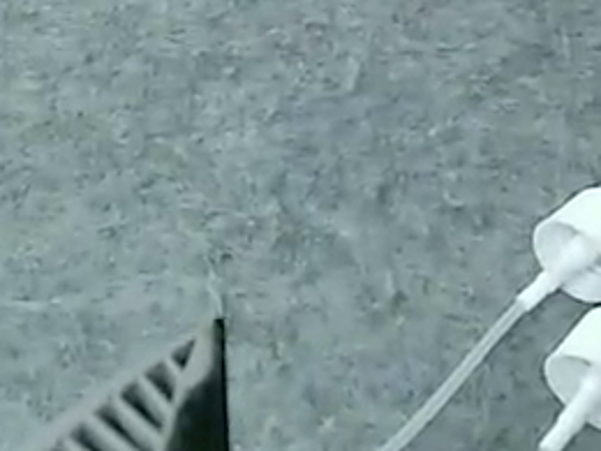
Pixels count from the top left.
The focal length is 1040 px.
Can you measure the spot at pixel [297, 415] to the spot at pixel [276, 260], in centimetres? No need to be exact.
5 cm

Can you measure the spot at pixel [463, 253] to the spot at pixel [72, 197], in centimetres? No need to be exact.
11 cm

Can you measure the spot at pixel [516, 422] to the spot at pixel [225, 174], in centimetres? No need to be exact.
11 cm

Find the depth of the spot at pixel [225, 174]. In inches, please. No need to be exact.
11 in

